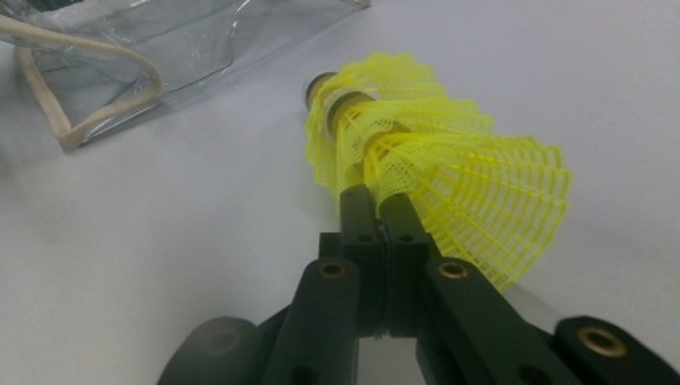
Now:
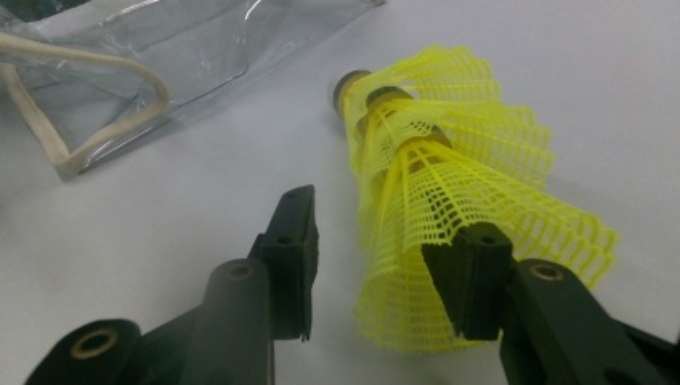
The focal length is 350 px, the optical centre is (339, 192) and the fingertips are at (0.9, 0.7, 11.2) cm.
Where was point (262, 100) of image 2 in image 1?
[243, 90]
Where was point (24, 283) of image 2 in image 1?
[26, 235]
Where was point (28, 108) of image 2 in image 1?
[39, 87]
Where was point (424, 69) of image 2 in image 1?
[380, 73]
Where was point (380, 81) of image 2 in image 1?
[345, 83]
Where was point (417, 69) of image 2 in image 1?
[375, 73]
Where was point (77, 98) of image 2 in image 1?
[83, 81]
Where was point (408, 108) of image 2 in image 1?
[371, 109]
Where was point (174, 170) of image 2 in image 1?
[161, 148]
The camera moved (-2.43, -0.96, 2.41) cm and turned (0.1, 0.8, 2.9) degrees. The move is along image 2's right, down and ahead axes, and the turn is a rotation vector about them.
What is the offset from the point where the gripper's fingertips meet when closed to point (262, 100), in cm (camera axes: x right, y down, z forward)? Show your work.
Same point in image 1: (243, 90)
Lens distortion: small
Without the rotation = (243, 90) rotated by (-0.1, -0.8, -2.9) degrees = (233, 95)
Disparity in x = 233 - 262 = -29 px
Pixels from centre = 233 - 339 = -106 px
Depth = (focal length * move right - pixels from centre * move ahead) / disparity = (350 * (-2.43) - (-106) * 2.41) / (-29) = (-850.5 - (-255.46)) / (-29) = -595.04 / (-29) = 20.5 cm
Right of the camera = (x - centre x) * depth / focal length = (262 - 339) * 20.5 / 350 = -4.5 cm
Down from the camera = (y - centre y) * depth / focal length = (100 - 192) * 20.5 / 350 = -5.4 cm
Offset = (right, down, depth) - fingertips = (-4.5, -5.4, 20.5) - (0.9, 0.7, 11.2) = (-5.4, -6.1, 9.3) cm
If I closed now, would that point be between the fingertips? no
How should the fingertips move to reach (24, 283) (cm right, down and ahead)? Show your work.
Same point in image 1: (26, 235)
Lens distortion: small
Without the rotation = (26, 235) rotated by (-0.1, -0.8, -2.9) degrees = (20, 252)
Disparity in y = 252 - 283 = -31 px
Pixels from centre = 252 - 192 = 60 px
Depth = (focal length * move down - pixels from centre * move ahead) / disparity = (350 * (-0.96) - 60 * 2.41) / (-31) = (-336 - 144.6) / (-31) = -480.6 / (-31) = 15.5 cm
Right of the camera ≈ -14.1 cm
Down from the camera ≈ 4.1 cm
Offset = (right, down, depth) - fingertips = (-14.1, 4.1, 15.5) - (0.9, 0.7, 11.2) = (-15.0, 3.4, 4.3) cm
If I closed now, would that point be between the fingertips? no
